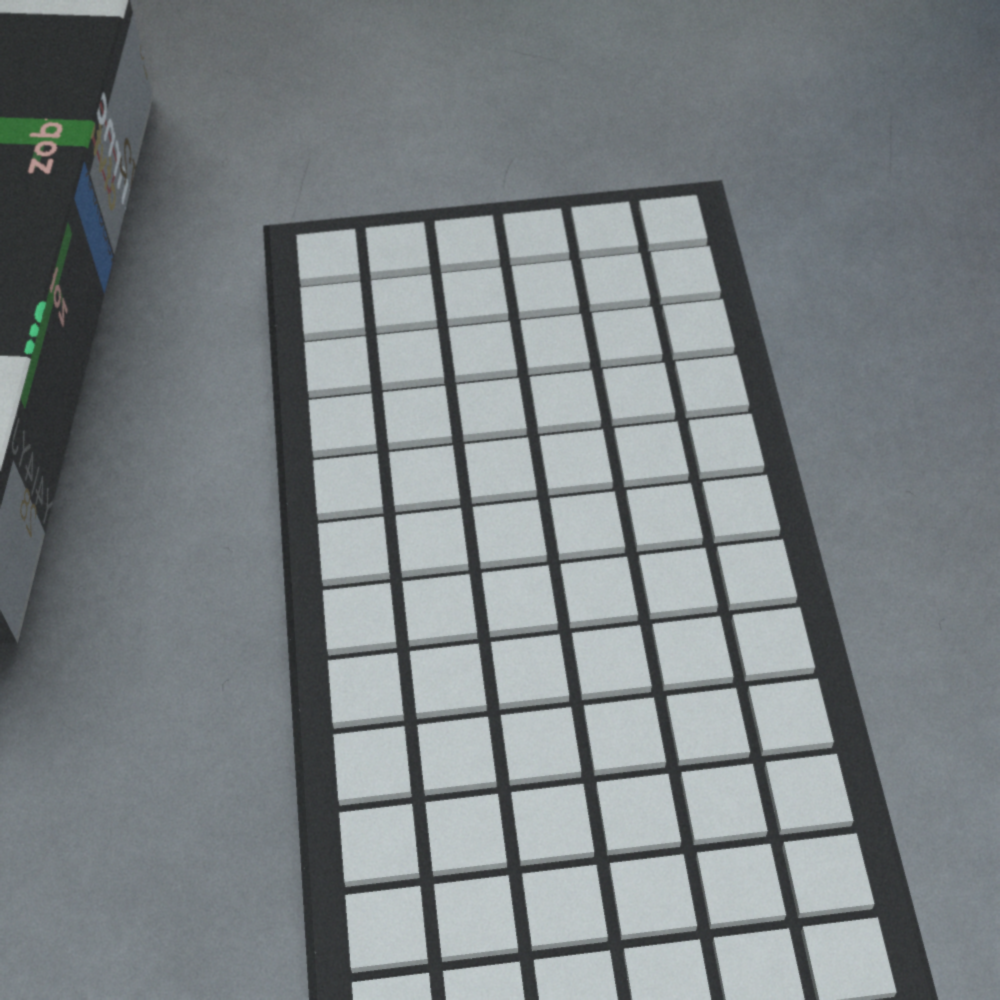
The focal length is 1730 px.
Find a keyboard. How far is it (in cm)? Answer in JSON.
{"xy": [564, 620], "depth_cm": 40.8}
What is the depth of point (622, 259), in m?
0.466
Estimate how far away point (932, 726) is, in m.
0.407
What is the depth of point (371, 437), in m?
0.435
